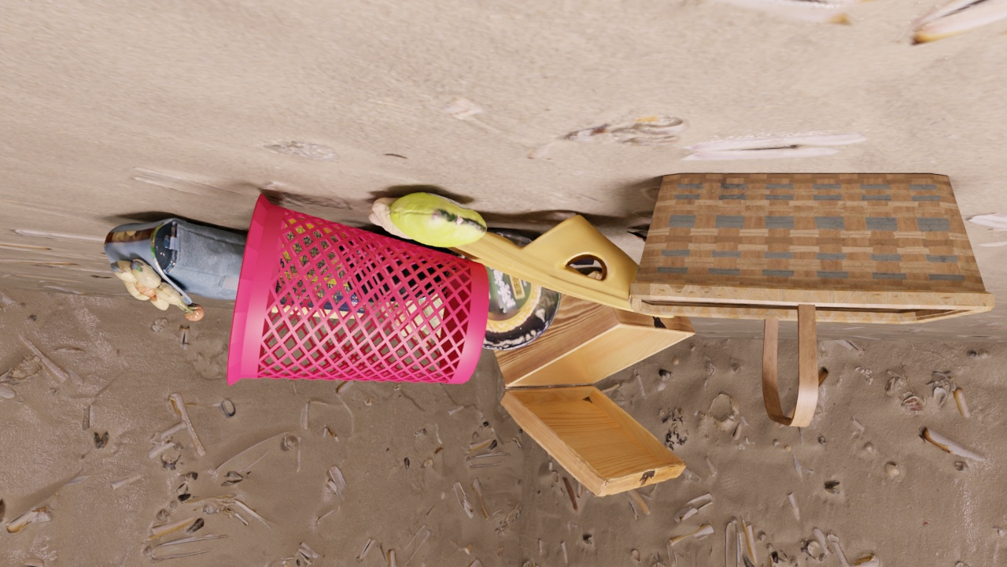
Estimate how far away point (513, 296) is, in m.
0.812
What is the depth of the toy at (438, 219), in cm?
67.3
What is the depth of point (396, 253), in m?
0.793
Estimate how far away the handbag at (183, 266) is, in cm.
89.4
